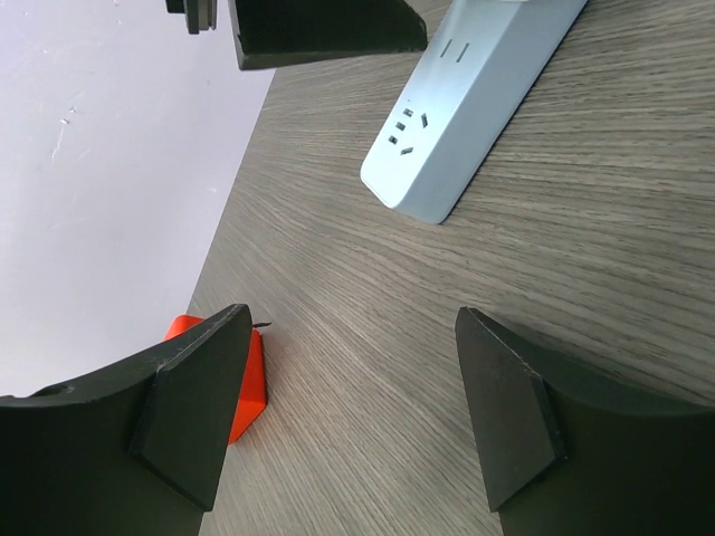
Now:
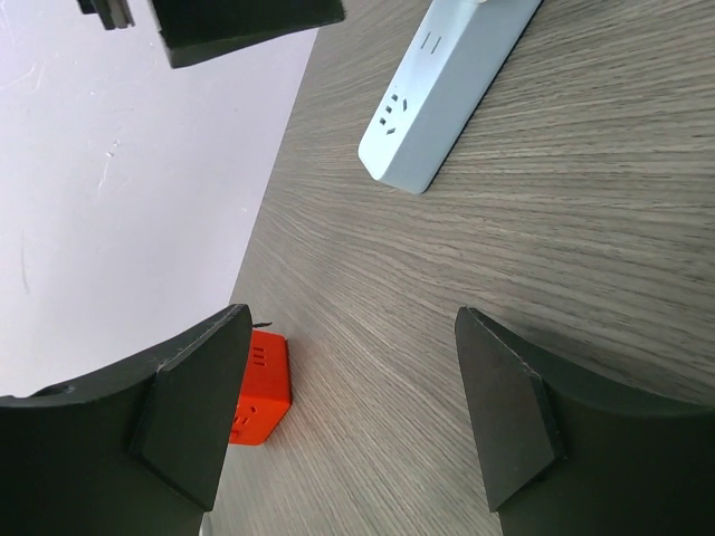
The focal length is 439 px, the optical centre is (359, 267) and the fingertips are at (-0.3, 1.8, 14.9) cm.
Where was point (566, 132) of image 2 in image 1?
[595, 140]
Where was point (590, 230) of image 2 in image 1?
[621, 251]
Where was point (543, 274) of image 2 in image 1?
[565, 293]
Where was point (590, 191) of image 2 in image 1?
[622, 207]
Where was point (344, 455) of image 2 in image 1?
[328, 465]
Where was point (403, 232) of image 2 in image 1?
[399, 232]
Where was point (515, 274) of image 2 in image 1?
[531, 289]
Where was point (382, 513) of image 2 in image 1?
[372, 532]
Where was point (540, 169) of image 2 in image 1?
[562, 177]
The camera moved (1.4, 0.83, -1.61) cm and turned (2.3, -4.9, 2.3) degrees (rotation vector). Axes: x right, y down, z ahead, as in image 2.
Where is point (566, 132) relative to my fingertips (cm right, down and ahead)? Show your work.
Same point in image 1: (595, 140)
Lens distortion: small
Corrected for the turn = (595, 140) rotated by (-2.3, 4.9, -2.3) degrees = (637, 142)
Disparity in x = 637 − 566 = 71 px
Pixels from centre = 637 − 359 = 278 px
Depth = (focal length × move right − pixels from centre × move ahead) / disparity = (439 × 1.4 − 278 × (-1.61)) / 71 = (614.6 − (-447.58)) / 71 = 1062.18 / 71 = 15.0 cm
Right of the camera = (x − centre x) × depth / focal length = (566 − 359) × 15.0 / 439 = 7.1 cm
Down from the camera = (y − centre y) × depth / focal length = (132 − 267) × 15.0 / 439 = -4.6 cm
Offset = (right, down, depth) − fingertips = (7.1, -4.6, 15.0) − (-0.3, 1.8, 14.9) = (7.4, -6.4, 0.1) cm
Between the fingers? no
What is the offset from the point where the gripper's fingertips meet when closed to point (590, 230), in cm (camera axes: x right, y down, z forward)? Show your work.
Same point in image 1: (621, 251)
Lens distortion: small
Corrected for the turn = (621, 251) rotated by (-2.3, 4.9, -2.3) degrees = (674, 256)
Disparity in x = 674 − 590 = 84 px
Pixels from centre = 674 − 359 = 315 px
Depth = (focal length × move right − pixels from centre × move ahead) / disparity = (439 × 1.4 − 315 × (-1.61)) / 84 = (614.6 − (-507.15)) / 84 = 1121.75 / 84 = 13.4 cm
Right of the camera = (x − centre x) × depth / focal length = (590 − 359) × 13.4 / 439 = 7.1 cm
Down from the camera = (y − centre y) × depth / focal length = (230 − 267) × 13.4 / 439 = -1.1 cm
Offset = (right, down, depth) − fingertips = (7.1, -1.1, 13.4) − (-0.3, 1.8, 14.9) = (7.4, -2.9, -1.5) cm
Between the fingers? no
